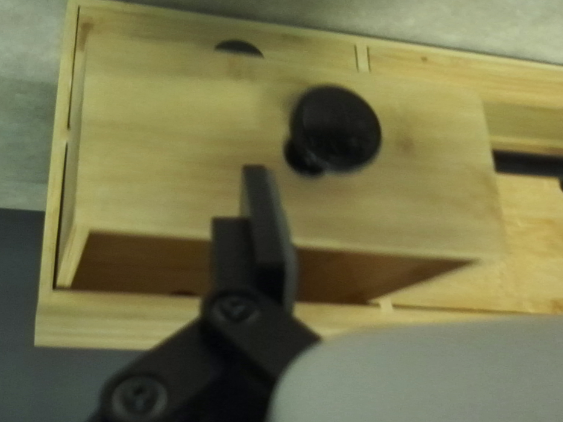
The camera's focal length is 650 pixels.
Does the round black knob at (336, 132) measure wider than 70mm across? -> Nope
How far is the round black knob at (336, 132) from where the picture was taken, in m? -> Approximately 0.215m
